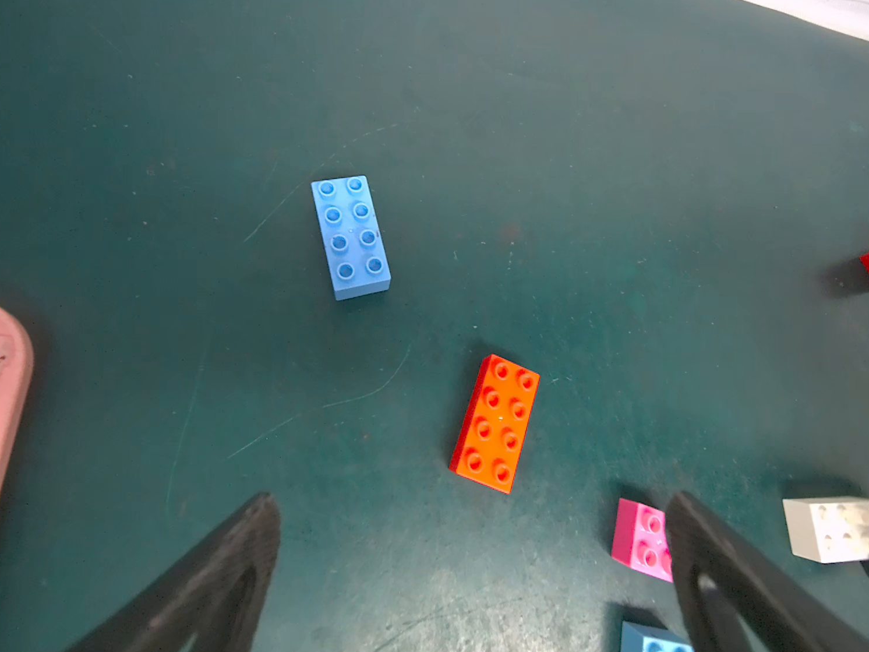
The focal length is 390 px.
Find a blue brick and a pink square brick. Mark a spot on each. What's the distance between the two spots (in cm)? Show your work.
Blue brick: at (357, 268), depth ≈ 21.9 cm
Pink square brick: at (641, 549), depth ≈ 21.3 cm
Offset across the image ≈ 21.2 cm
Depth offset = 21.9 − 21.3 = 0.6 cm
Distance = √(offset across the image² + depth offset²) = √(21.2² + 0.6²) = 21.2 cm
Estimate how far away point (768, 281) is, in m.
0.320
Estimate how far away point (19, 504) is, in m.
0.168
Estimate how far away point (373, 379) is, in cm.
22.0
